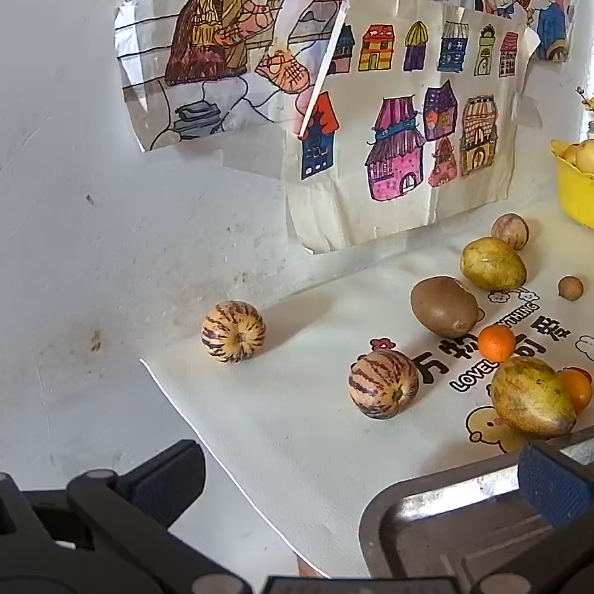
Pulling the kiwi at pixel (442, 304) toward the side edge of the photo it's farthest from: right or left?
Left
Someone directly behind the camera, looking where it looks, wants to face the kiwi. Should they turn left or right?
Right
